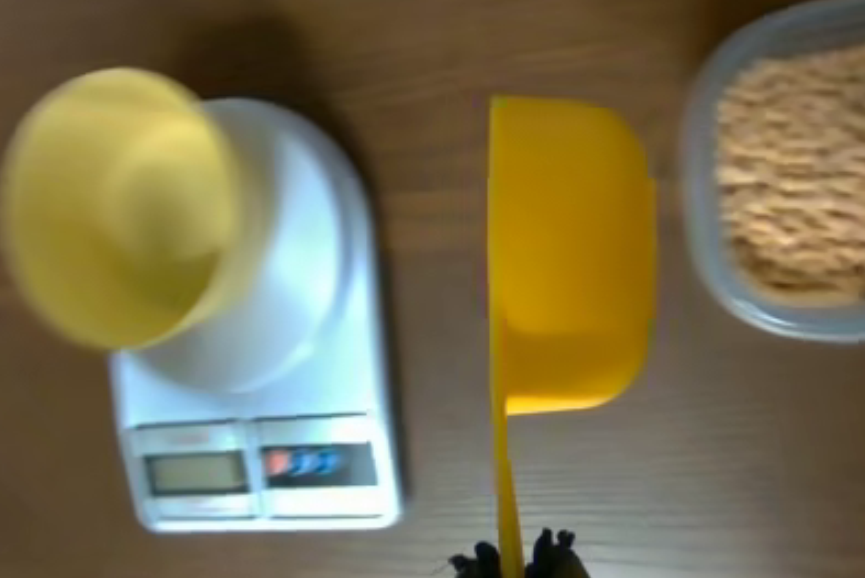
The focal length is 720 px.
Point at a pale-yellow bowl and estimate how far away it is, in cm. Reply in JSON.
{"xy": [113, 205], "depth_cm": 35.0}
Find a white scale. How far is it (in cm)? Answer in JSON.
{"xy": [255, 462], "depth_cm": 37.0}
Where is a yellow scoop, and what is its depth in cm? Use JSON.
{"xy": [569, 253], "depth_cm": 11.3}
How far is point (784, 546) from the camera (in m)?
0.333
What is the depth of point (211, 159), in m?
0.337
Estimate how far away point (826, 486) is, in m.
0.326
